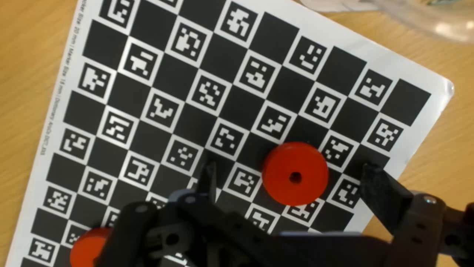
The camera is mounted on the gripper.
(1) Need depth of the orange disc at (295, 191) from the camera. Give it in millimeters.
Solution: The camera is separated from the orange disc at (295, 191) by 152 millimeters.
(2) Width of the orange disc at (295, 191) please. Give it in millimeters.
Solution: Measured across, the orange disc at (295, 191) comes to 37 millimeters.
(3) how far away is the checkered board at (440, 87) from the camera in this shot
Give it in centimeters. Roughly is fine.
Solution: Seen from the camera, the checkered board at (440, 87) lies at a depth of 15 centimeters.
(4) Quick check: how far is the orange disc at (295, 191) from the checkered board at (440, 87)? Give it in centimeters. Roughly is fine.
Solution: The segment joining the orange disc at (295, 191) and the checkered board at (440, 87) has a length of 10 centimeters.
